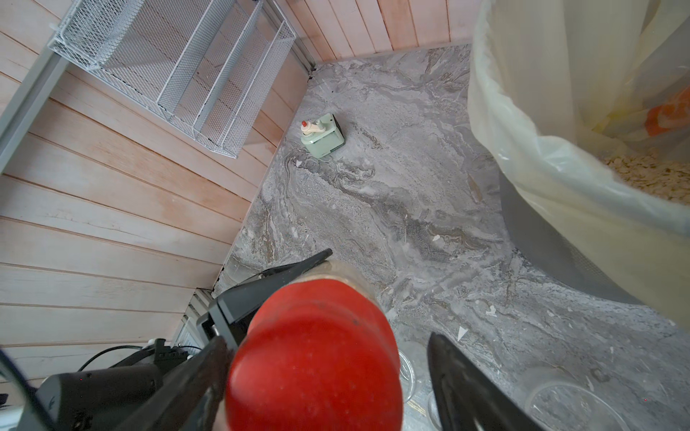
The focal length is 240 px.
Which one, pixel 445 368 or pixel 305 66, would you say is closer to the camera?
pixel 445 368

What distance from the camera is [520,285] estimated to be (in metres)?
0.321

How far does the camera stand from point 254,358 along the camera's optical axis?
76 millimetres

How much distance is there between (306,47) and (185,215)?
56.3 cm

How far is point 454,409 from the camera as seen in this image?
0.263 feet

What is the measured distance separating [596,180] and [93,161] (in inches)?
27.38

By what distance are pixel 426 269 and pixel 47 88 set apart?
67.4 centimetres

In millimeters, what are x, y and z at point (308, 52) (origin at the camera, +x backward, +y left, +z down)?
(-728, 68, -451)

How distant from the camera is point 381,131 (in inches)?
20.74

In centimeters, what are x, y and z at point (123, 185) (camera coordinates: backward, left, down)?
(-52.1, 45.0, -5.5)

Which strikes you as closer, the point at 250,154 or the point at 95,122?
the point at 95,122

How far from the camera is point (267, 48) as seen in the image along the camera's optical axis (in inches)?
23.32

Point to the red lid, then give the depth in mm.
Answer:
(313,358), 72 mm

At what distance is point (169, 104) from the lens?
0.504 meters

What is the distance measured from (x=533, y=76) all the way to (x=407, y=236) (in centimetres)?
27.1

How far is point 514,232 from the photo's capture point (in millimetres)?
337

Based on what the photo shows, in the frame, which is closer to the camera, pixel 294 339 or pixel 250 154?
pixel 294 339

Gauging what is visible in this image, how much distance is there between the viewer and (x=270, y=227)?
2.013 ft
